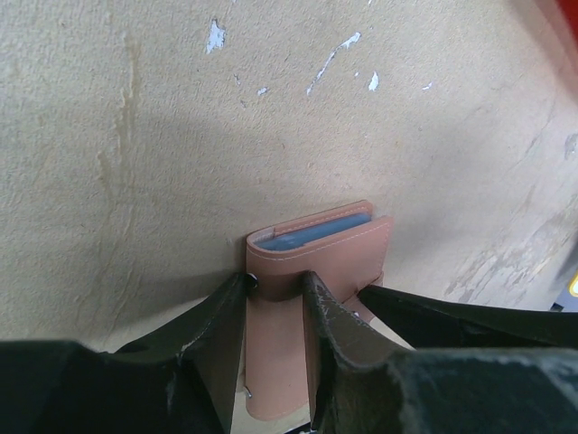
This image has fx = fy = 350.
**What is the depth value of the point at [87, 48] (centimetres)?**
8.7 centimeters

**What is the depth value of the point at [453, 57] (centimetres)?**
16.7 centimeters

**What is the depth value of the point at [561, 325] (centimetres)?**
12.4 centimeters

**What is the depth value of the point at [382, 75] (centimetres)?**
14.7 centimeters

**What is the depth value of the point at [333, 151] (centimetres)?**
15.0 centimeters

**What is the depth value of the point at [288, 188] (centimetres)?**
14.5 centimeters

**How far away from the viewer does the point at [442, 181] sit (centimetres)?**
21.3 centimeters

